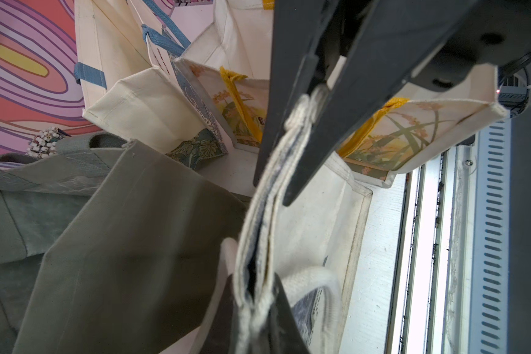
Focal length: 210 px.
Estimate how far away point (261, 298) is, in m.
0.075
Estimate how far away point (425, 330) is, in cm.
30.2
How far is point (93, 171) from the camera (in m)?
0.197
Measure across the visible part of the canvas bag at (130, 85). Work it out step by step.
Actual span ≈ 11.6 cm
Endpoints: (83, 117), (160, 65)
Apparent span = √((160 - 83)² + (117 - 65)²) = 93 px
